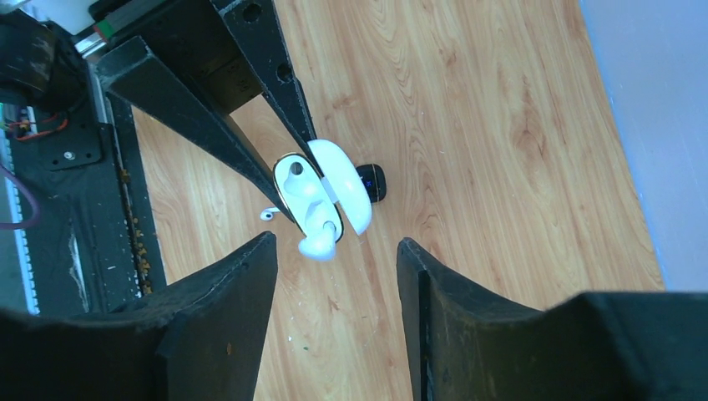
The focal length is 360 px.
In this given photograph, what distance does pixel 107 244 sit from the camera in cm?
46.0

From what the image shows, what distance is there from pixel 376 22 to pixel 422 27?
0.238ft

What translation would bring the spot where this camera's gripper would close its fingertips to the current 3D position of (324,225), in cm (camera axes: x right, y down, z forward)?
(-0.8, -0.4, 3.7)

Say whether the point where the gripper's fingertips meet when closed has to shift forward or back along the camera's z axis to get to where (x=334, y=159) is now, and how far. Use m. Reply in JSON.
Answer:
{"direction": "forward", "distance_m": 0.021}

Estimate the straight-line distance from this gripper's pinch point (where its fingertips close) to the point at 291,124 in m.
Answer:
0.065

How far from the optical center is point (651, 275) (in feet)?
1.791

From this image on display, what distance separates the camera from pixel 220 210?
0.482m

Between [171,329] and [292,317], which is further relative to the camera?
[292,317]

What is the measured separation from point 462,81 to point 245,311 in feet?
1.725

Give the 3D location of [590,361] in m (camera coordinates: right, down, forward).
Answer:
(0.023, 0.016, 0.035)

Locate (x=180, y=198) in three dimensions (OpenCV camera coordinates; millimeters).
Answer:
(-227, 0, 478)

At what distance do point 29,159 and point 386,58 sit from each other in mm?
501

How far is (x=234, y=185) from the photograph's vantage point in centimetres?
48.8

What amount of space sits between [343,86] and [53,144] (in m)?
0.390

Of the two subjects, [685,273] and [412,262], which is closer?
[412,262]

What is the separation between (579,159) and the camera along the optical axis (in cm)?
55.2

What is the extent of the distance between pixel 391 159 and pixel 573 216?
0.968 feet

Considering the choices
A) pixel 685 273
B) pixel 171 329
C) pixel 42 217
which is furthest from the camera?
pixel 685 273

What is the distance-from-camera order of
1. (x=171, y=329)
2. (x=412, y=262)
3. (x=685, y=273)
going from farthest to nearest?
(x=685, y=273) > (x=412, y=262) > (x=171, y=329)

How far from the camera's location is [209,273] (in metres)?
0.101

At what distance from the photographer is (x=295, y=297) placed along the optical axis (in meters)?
0.482

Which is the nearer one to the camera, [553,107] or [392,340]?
[392,340]

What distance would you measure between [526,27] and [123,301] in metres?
0.708

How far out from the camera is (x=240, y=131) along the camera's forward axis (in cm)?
19.8

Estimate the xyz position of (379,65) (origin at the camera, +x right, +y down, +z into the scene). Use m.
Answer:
(0.043, -0.197, 0.530)

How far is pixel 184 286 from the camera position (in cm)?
9.1

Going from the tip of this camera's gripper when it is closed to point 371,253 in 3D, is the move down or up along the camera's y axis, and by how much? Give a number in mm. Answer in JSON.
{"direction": "down", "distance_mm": 59}
